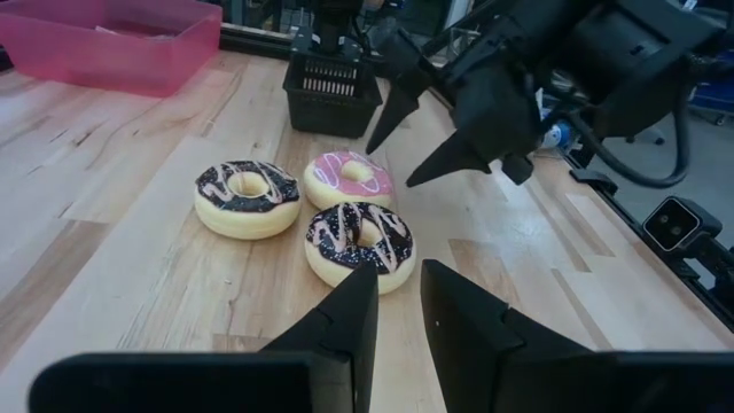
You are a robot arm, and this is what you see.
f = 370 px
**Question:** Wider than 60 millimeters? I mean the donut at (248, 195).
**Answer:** Yes.

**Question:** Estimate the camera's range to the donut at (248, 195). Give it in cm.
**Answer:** About 29.5 centimeters.

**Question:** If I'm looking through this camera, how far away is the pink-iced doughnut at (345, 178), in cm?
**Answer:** About 33.9 centimeters.

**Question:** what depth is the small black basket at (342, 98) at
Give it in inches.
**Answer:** About 16.3 inches.

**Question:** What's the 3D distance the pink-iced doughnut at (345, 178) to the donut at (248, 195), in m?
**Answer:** About 0.088 meters.

